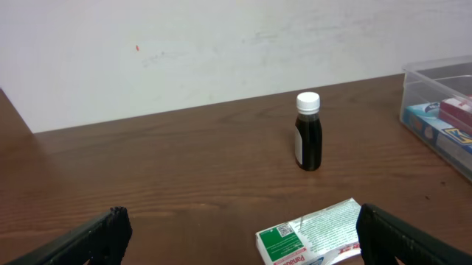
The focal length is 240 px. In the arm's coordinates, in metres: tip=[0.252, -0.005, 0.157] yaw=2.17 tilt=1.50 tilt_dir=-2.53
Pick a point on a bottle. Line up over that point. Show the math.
Bottle: at (308, 136)
Where the gripper would land: below the picture
Gap right in the picture ≈ 0.085 m
Gap up in the picture ≈ 0.217 m
Picture right, in the arm's axes = (cos(yaw), sin(yaw)) = (cos(2.17), sin(2.17)) = (-0.564, 0.826)
Picture up, in the arm's axes = (-sin(yaw), cos(yaw)) = (-0.826, -0.564)
Move = gap right × picture right + gap up × picture up = 0.085 × (-0.564, 0.826) + 0.217 × (-0.826, -0.564) = (-0.227, -0.052) m
Target = tip + move = (0.252, -0.005) + (-0.227, -0.052) = (0.025, -0.057) m
Length of the move = √((-0.227)² + (-0.052)²) = 0.233 m
Lined up before moving (within 0.02 m)? 0.233 ≥ 0.02, so no
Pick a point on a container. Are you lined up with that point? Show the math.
Container: at (436, 101)
Where the gripper would land: below the picture
Gap right in the picture ≈ 0.270 m
Gap up in the picture ≈ 0.245 m
Picture right, in the arm's axes = (cos(yaw), sin(yaw)) = (cos(2.17), sin(2.17)) = (-0.564, 0.826)
Picture up, in the arm's axes = (-sin(yaw), cos(yaw)) = (-0.826, -0.564)
Move = gap right × picture right + gap up × picture up = 0.270 × (-0.564, 0.826) + 0.245 × (-0.826, -0.564) = (-0.355, 0.085) m
Target = tip + move = (0.252, -0.005) + (-0.355, 0.085) = (-0.103, 0.080) m
Length of the move = √((-0.355)² + 0.085²) = 0.365 m
Lined up (within 0.02 m)? 0.365 ≥ 0.02, so no
